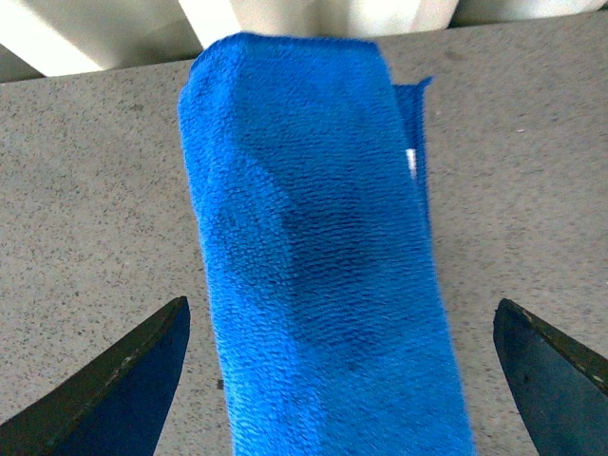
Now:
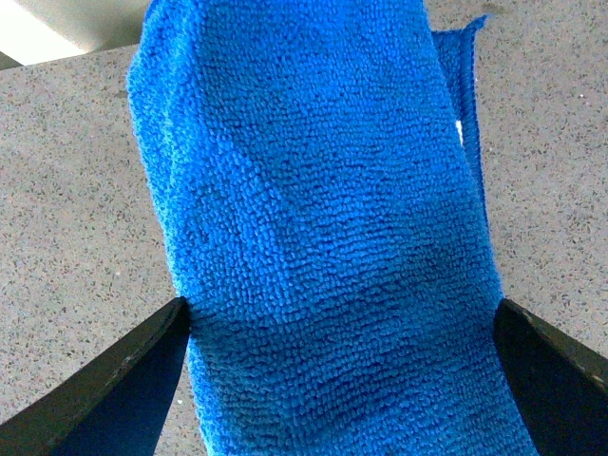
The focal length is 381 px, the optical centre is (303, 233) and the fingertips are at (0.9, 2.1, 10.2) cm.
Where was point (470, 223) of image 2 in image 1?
[414, 222]
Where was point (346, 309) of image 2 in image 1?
[326, 273]
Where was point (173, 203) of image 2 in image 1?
[210, 198]
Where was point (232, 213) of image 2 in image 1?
[253, 206]
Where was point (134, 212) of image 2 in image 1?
[144, 210]
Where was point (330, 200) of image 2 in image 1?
[318, 201]
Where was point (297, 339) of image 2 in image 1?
[295, 289]
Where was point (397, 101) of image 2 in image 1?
[366, 135]
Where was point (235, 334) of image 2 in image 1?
[252, 286]
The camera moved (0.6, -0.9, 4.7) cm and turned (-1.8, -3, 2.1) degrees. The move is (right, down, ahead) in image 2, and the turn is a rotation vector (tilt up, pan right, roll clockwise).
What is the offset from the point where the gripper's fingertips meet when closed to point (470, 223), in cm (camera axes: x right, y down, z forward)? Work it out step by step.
In image 1: (414, 222)
Lens distortion: small
Corrected for the turn = (414, 222) rotated by (1.8, 3, -2.1) degrees = (435, 205)
Disparity in x = 435 - 470 = -35 px
Pixels from centre = 435 - 303 = 132 px
Depth = (focal length · move right - pixels from centre · move ahead) / disparity = (381 · 0.6 - 132 · 4.7) / (-35) = (228.6 - 620.4) / (-35) = -391.8 / (-35) = 11.2 cm
Right of the camera = (x - centre x) · depth / focal length = (470 - 303) · 11.2 / 381 = 4.9 cm
Down from the camera = (y - centre y) · depth / focal length = (223 - 233) · 11.2 / 381 = -0.3 cm
From the fingertips = (right, down, depth) - fingertips = (4.9, -0.3, 11.2) - (0.9, 2.1, 10.2) = (4.0, -2.4, 1.0) cm
Between the fingers? no
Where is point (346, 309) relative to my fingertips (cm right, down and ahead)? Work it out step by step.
In image 1: (326, 273)
Lens distortion: small
Corrected for the turn = (326, 273) rotated by (1.8, 3, -2.1) degrees = (347, 260)
Disparity in y = 260 - 309 = -49 px
Pixels from centre = 260 - 233 = 27 px
Depth = (focal length · move down - pixels from centre · move ahead) / disparity = (381 · (-0.9) - 27 · 4.7) / (-49) = (-342.9 - 126.9) / (-49) = -469.8 / (-49) = 9.6 cm
Right of the camera = (x - centre x) · depth / focal length = (346 - 303) · 9.6 / 381 = 1.1 cm
Down from the camera = (y - centre y) · depth / focal length = (309 - 233) · 9.6 / 381 = 1.9 cm
From the fingertips = (right, down, depth) - fingertips = (1.1, 1.9, 9.6) - (0.9, 2.1, 10.2) = (0.2, -0.2, -0.6) cm
Between the fingers? yes
